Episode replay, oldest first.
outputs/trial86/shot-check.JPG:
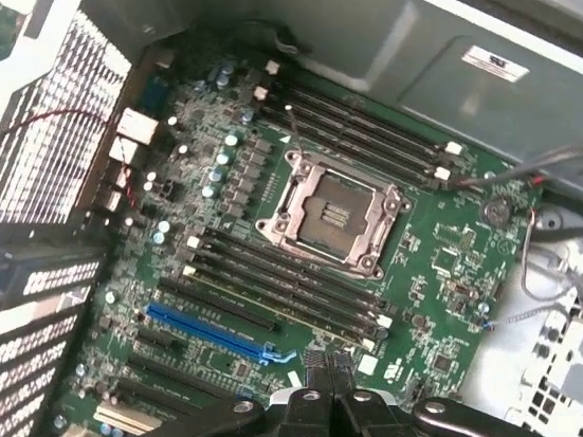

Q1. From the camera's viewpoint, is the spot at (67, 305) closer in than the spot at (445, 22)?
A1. No

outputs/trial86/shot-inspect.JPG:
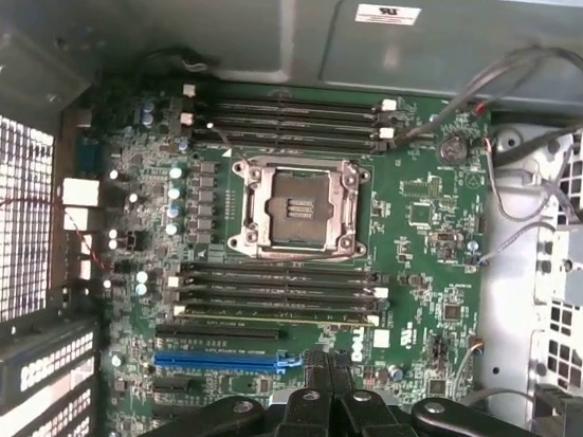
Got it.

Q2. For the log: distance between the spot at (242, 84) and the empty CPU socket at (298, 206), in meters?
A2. 0.101

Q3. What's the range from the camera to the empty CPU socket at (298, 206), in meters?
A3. 0.312

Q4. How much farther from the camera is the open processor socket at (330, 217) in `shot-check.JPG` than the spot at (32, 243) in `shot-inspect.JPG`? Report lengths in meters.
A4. 0.057

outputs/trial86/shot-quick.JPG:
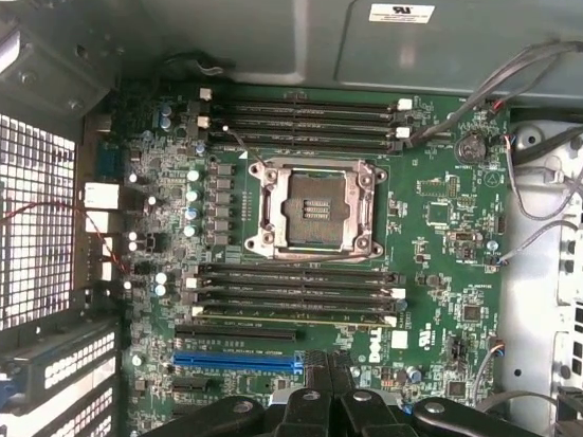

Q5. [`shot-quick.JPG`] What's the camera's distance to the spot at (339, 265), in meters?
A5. 0.312

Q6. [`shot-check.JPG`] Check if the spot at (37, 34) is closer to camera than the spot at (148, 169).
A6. Yes

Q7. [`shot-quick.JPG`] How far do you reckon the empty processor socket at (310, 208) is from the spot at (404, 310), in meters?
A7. 0.105

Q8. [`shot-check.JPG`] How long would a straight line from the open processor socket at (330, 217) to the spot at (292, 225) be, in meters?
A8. 0.030

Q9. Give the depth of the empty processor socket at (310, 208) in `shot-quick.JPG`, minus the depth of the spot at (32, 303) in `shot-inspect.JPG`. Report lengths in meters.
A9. 0.053

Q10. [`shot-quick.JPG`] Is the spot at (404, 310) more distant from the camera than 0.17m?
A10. Yes

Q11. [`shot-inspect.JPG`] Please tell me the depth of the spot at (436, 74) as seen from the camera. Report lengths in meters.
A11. 0.282

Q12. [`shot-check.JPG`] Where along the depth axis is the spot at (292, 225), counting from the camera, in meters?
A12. 0.308

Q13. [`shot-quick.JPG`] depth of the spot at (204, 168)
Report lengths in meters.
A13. 0.318

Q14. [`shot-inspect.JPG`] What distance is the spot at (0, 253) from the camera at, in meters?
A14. 0.228

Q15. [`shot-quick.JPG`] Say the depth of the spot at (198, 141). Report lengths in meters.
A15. 0.317

